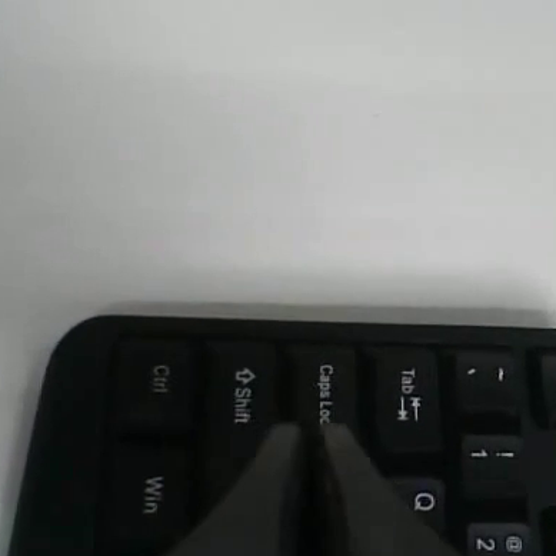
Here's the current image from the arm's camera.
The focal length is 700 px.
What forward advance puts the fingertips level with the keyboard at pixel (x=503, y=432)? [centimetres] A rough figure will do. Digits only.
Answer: 4
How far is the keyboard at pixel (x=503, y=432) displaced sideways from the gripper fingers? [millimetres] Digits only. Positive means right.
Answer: 45
